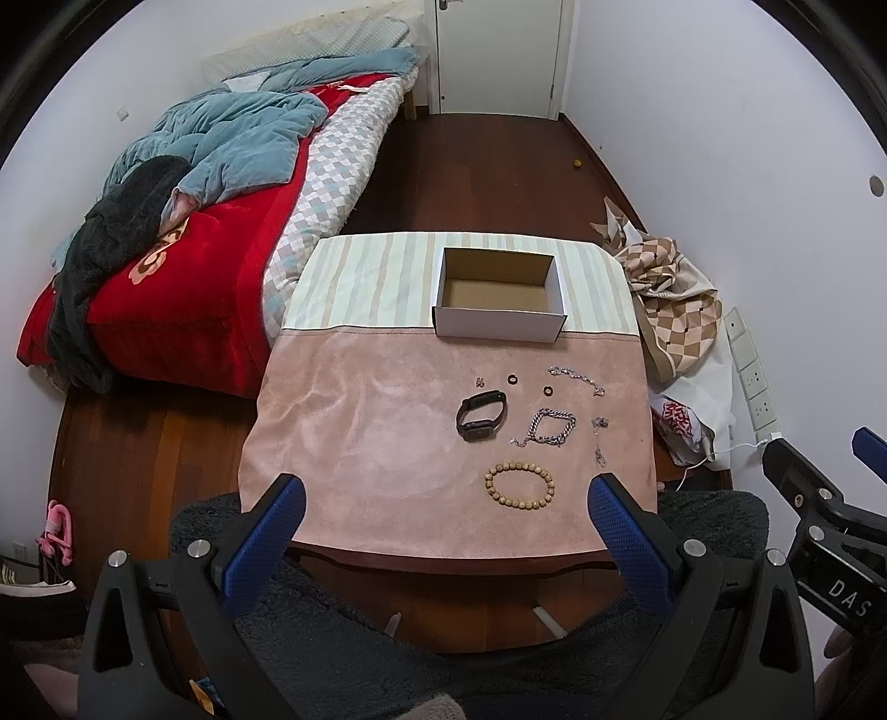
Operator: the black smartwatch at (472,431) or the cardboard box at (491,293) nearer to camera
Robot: That's the black smartwatch.
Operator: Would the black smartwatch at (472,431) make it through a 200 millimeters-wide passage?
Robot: Yes
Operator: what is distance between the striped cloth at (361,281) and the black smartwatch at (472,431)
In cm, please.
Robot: Roughly 32.4 centimeters in a straight line.
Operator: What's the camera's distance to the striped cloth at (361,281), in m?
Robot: About 0.556 meters from the camera.
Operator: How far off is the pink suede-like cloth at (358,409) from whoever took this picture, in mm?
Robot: It's about 451 millimeters away.
